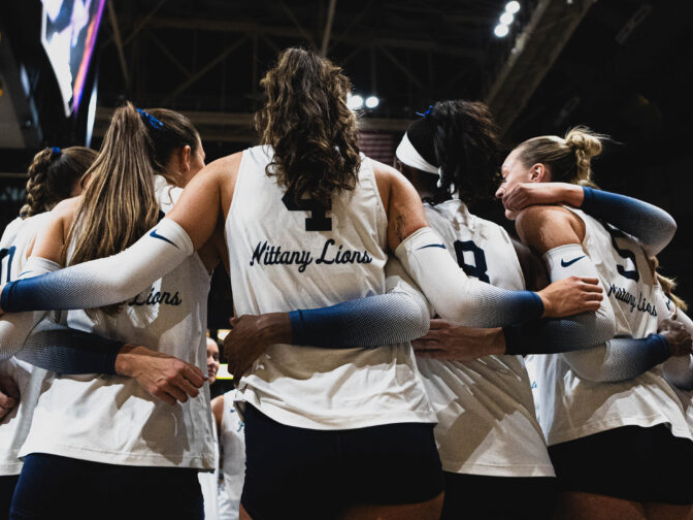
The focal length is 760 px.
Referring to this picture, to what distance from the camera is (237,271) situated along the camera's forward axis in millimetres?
1583

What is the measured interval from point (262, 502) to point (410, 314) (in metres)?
0.45

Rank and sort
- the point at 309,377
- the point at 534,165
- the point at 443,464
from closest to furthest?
the point at 309,377, the point at 443,464, the point at 534,165

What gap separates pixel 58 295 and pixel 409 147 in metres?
1.04

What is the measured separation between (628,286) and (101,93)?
10876 mm

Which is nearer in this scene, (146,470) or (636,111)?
(146,470)

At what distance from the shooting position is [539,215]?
2185mm

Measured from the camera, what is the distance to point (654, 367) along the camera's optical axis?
2183mm

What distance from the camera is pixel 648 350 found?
83.0 inches

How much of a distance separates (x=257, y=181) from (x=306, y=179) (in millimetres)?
116

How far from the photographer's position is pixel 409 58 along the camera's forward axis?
39.4 feet

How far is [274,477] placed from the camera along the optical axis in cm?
136

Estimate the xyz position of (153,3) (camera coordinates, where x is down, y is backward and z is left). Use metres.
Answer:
(-3.55, -10.45, 2.68)

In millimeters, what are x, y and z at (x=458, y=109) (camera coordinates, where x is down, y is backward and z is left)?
(-409, -2078, -305)

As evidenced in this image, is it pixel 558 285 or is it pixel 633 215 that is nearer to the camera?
pixel 558 285

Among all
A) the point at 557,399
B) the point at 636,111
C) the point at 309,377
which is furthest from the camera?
the point at 636,111

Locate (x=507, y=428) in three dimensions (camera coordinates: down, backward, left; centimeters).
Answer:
(40, -180, -38)

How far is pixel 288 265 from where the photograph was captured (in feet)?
5.05

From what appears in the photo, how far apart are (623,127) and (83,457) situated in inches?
607

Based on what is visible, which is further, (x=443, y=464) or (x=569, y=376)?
(x=569, y=376)

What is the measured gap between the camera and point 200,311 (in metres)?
1.83

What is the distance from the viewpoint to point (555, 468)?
6.67 ft

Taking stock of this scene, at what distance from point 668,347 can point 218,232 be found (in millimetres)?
1346
